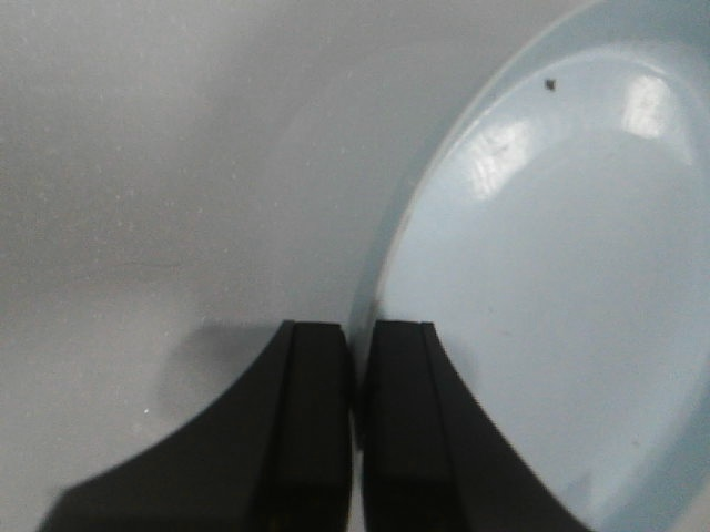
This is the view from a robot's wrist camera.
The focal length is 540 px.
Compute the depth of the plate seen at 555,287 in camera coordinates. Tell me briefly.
16.1 cm or so.
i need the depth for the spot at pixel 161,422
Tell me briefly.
Looks like 15.4 cm.
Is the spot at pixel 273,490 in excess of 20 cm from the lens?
No
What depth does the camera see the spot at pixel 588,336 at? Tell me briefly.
The camera is 17.2 cm from the spot at pixel 588,336.
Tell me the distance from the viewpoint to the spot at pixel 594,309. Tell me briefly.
Depth: 17.0 cm.
